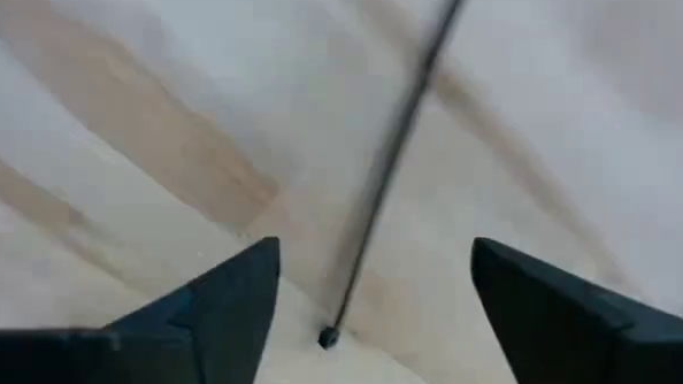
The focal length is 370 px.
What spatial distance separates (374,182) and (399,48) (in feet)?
0.161

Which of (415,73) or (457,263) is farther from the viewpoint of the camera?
(457,263)

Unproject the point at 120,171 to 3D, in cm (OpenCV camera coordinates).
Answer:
(-8.2, -0.7, 13.8)

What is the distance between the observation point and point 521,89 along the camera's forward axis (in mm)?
137

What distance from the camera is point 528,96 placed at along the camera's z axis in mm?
138

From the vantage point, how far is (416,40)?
0.130 meters

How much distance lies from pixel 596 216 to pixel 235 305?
0.500 feet

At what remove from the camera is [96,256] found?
14.7 cm

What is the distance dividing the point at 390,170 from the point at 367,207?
0.056ft

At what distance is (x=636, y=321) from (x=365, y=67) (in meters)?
0.105

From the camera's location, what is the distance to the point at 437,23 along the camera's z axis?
0.424 feet

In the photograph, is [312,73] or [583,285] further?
[312,73]

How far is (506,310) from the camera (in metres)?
0.087

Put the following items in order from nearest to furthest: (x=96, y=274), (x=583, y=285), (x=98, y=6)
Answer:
(x=583, y=285)
(x=98, y=6)
(x=96, y=274)

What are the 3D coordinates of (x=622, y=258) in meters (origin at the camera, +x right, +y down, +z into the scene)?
(0.124, 0.029, 0.161)

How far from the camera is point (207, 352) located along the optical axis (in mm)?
61

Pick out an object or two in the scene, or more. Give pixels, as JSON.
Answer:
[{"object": "zip tie", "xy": [391, 168]}]

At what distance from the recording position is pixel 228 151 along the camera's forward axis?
13.8 centimetres
